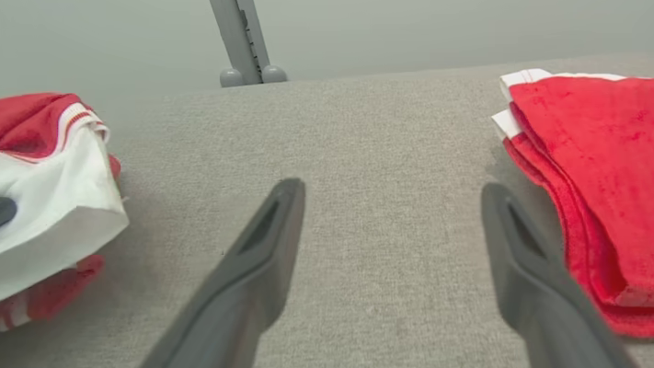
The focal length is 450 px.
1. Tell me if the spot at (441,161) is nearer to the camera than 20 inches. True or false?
True.
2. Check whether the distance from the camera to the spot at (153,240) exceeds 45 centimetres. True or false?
False.
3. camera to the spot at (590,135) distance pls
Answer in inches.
8.4 inches.
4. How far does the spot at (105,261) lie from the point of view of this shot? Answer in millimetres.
277 millimetres.
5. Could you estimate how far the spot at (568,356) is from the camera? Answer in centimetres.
6.4 centimetres.
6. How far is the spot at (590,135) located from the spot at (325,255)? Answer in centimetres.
15.3 centimetres.
